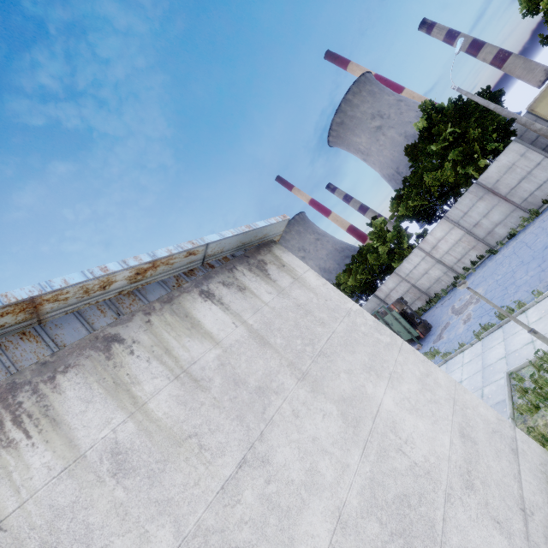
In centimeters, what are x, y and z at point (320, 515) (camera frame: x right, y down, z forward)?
(58, 299, 339)

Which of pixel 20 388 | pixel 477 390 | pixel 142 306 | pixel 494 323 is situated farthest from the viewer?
pixel 494 323

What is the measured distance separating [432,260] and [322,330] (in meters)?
18.9

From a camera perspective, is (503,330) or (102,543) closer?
(102,543)

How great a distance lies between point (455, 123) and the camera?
20.9m

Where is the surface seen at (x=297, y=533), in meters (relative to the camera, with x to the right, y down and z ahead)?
(0.27, 3.02, 3.19)

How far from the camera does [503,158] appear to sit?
1645cm

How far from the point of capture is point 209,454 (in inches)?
135

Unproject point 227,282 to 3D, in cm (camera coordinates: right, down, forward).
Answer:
(-95, 18, 559)

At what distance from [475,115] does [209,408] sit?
27537mm

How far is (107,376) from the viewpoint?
3.61 m

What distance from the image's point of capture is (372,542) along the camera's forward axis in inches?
133

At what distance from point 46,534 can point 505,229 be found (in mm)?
23422

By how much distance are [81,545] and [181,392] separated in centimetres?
161

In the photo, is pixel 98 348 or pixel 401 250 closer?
pixel 98 348

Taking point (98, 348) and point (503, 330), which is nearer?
point (98, 348)

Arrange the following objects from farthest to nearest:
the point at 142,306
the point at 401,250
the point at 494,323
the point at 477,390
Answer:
the point at 401,250
the point at 494,323
the point at 477,390
the point at 142,306

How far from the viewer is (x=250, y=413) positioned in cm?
394

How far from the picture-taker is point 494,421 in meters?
5.58

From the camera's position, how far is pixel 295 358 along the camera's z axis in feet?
16.1

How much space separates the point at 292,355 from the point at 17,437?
366 cm

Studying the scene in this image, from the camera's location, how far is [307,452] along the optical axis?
385 centimetres

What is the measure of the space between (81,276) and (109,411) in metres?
1.83
